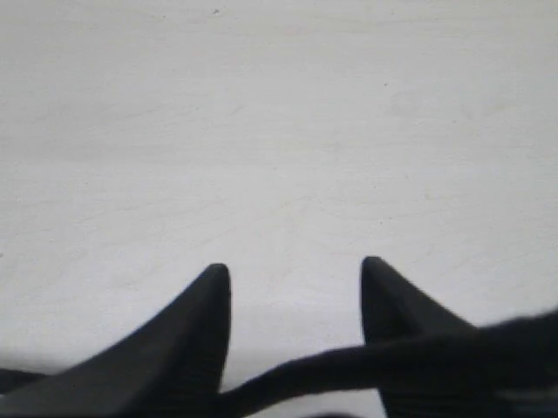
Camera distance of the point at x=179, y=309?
Looks like 8.9cm.

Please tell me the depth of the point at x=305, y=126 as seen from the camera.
It's roughly 24.2cm from the lens.

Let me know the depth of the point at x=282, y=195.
Roughly 22.5cm from the viewpoint.

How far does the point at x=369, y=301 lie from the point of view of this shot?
Depth: 10.7cm.

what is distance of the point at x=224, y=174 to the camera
About 22.8cm from the camera.

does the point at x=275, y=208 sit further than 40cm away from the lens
No

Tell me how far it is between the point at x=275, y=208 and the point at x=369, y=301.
About 11.9cm.

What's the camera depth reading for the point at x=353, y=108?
24.9cm from the camera.

